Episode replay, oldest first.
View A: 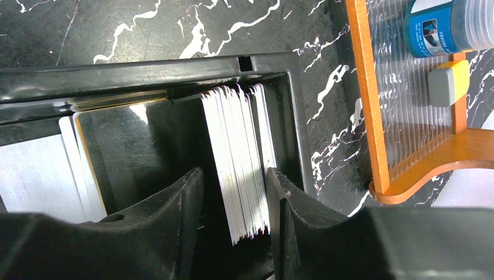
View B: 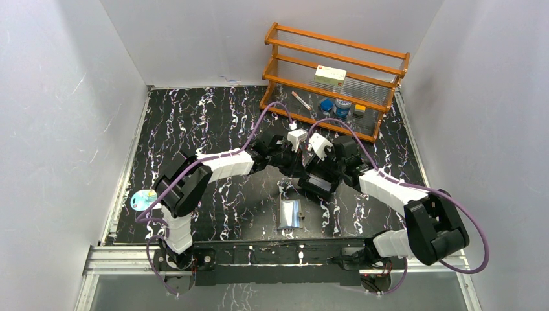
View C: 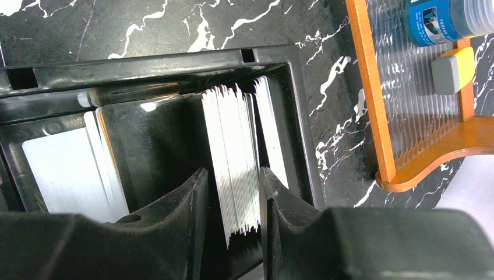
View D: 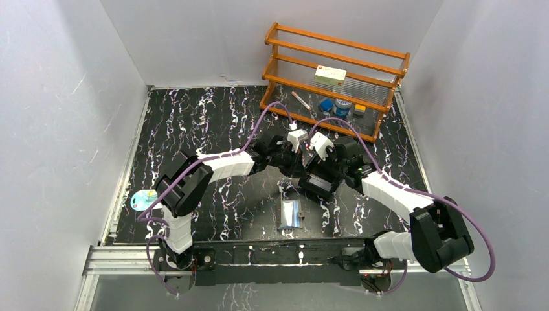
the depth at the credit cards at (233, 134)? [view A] about 130 mm
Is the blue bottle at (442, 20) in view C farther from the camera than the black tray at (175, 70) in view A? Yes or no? yes
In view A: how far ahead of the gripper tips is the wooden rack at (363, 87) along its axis about 112 mm
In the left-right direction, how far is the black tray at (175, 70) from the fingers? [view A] 20 mm left
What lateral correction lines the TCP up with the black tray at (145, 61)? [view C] 35 mm left
